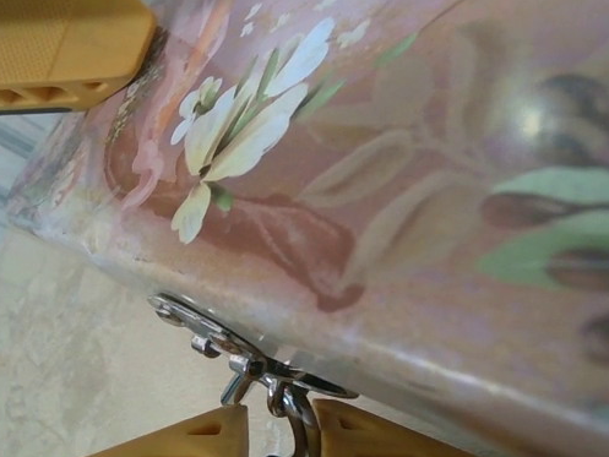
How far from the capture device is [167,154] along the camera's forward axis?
0.08 m

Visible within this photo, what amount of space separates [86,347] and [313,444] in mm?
223

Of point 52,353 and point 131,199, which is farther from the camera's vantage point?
point 52,353

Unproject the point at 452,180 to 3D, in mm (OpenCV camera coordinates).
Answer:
(12, -4, 42)

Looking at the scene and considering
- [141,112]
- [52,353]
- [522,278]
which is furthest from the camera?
[52,353]

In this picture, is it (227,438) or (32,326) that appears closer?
(227,438)

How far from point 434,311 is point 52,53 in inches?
4.14

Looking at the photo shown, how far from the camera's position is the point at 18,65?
0.11 meters

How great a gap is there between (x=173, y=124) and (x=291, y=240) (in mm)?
46

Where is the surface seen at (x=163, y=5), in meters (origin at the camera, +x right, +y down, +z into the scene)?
(-0.035, -0.055, 0.119)

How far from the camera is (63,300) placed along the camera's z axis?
0.32m

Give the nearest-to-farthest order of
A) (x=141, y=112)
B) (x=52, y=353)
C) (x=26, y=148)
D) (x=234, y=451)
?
(x=234, y=451), (x=141, y=112), (x=52, y=353), (x=26, y=148)

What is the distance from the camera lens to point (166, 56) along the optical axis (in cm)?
10.3

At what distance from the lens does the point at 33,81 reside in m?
0.11

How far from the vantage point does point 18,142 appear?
1.990 feet

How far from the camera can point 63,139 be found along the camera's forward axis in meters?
0.13

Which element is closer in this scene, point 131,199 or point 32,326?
point 131,199

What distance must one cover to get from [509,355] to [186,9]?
0.10 meters

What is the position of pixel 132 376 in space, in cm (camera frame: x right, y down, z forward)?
(-7.9, 6.8, 21.5)

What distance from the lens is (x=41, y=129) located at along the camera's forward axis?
2.021ft

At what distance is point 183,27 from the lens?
0.340 ft
